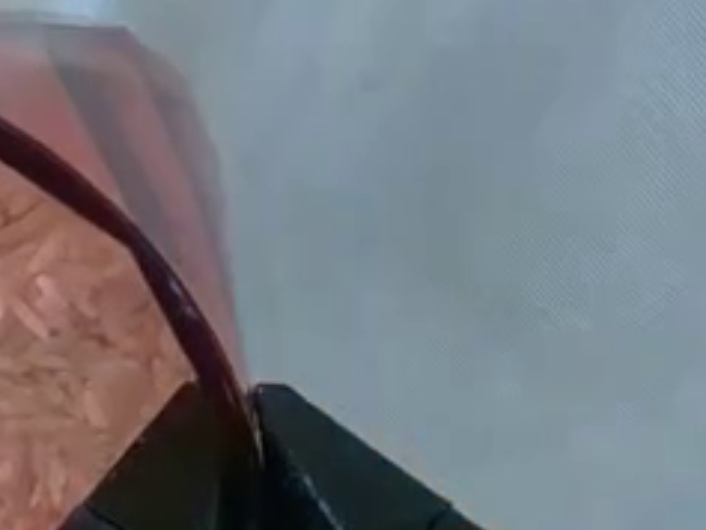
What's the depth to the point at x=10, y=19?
0.226 metres

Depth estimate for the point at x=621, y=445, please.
0.245 metres

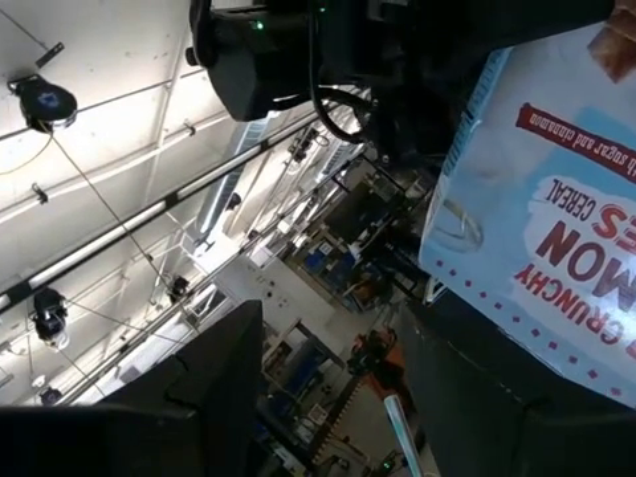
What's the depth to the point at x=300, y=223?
5.233 metres

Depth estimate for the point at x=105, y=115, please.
2.943 metres

